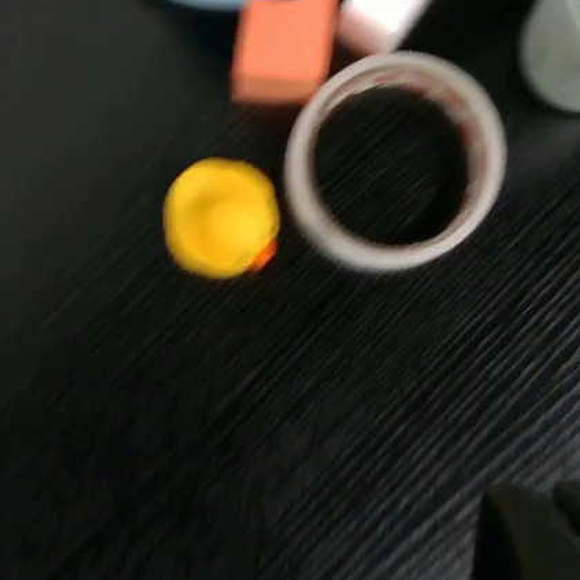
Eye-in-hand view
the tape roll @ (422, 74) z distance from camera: 39.2 centimeters.
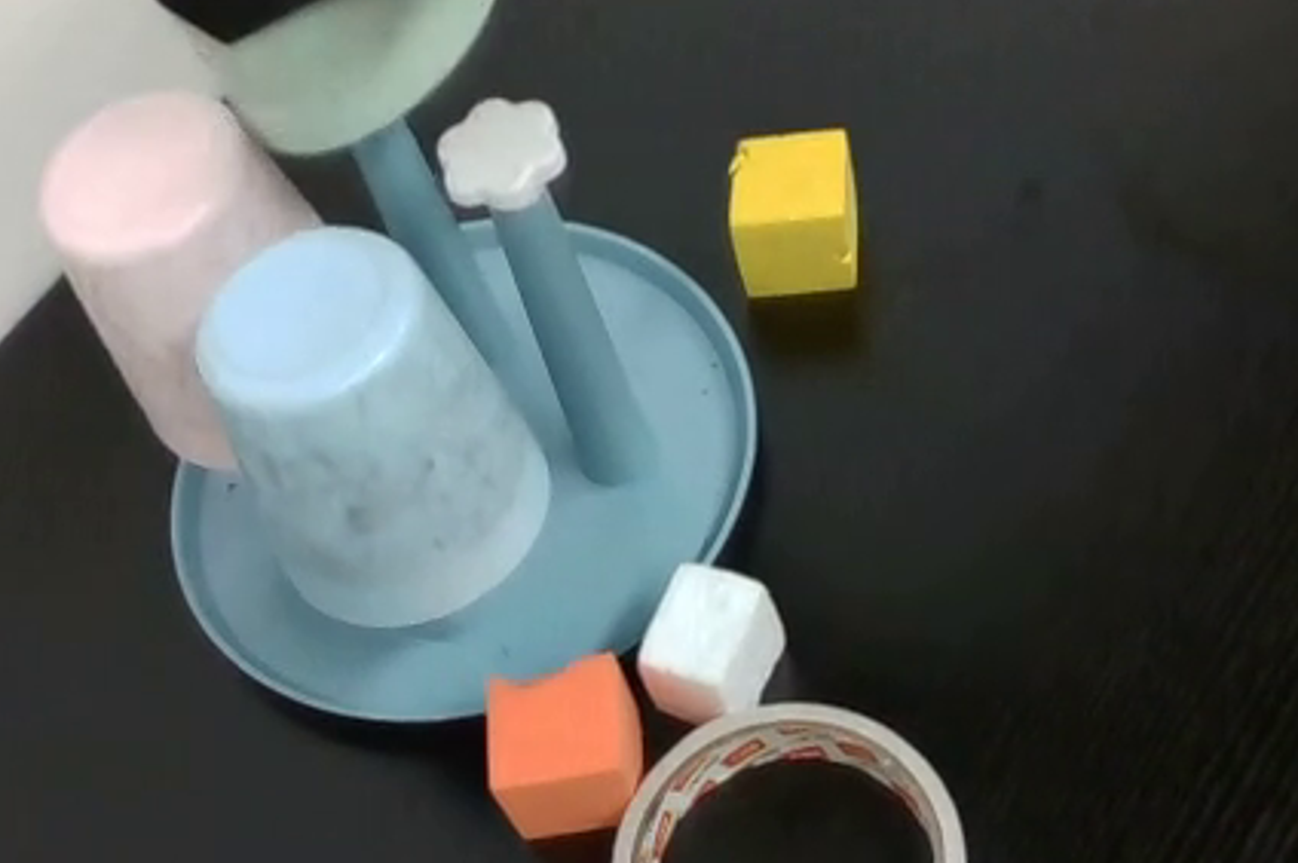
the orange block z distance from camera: 50.3 centimeters.
